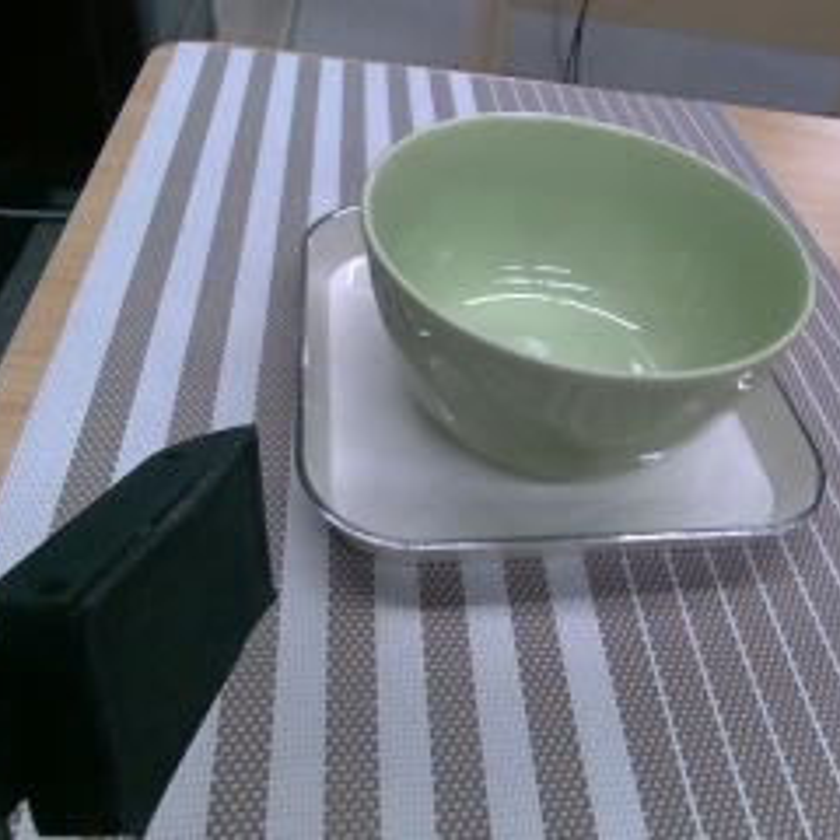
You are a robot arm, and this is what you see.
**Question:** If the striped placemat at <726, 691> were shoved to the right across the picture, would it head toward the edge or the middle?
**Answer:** the edge

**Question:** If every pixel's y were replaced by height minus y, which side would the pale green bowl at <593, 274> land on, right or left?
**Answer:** right

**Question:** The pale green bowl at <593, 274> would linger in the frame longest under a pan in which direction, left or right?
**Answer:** right

